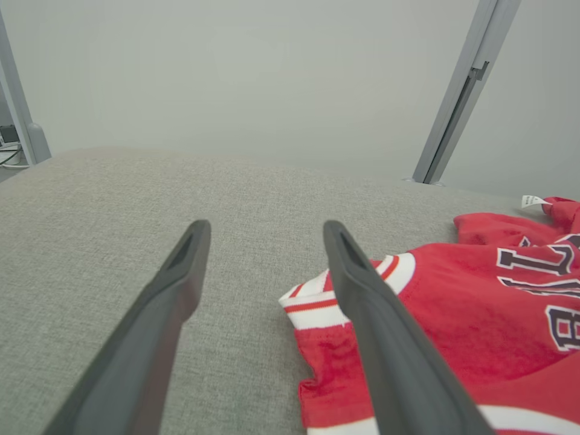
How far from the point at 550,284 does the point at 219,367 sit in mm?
224

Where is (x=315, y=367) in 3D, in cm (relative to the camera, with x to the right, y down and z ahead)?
(1.2, 7.4, 14.8)

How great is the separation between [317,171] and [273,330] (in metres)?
0.253

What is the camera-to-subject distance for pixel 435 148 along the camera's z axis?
25.93 inches

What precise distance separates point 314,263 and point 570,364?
0.518 ft

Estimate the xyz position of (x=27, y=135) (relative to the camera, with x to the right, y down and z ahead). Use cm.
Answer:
(-72.5, -22.6, 75.5)

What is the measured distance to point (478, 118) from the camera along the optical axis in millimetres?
612

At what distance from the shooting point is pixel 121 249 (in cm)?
22.7

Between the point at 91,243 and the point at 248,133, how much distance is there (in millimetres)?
498

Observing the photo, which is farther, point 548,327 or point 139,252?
point 139,252

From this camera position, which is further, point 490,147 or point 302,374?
point 490,147

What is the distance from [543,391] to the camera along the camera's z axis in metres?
0.145

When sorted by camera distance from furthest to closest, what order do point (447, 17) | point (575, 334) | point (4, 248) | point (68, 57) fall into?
1. point (68, 57)
2. point (447, 17)
3. point (4, 248)
4. point (575, 334)

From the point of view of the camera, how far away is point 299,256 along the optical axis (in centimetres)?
24.1

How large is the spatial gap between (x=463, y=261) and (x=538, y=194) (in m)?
0.665

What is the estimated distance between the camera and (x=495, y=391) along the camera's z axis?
0.147 m

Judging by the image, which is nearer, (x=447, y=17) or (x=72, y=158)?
(x=72, y=158)

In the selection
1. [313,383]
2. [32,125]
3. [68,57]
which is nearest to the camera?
[313,383]

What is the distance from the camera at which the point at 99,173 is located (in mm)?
332

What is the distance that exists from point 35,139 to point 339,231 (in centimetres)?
97.8

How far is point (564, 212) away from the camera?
32.0 cm

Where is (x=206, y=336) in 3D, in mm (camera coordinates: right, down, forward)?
(-50, 72, 177)

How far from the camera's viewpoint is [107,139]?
28.46 inches
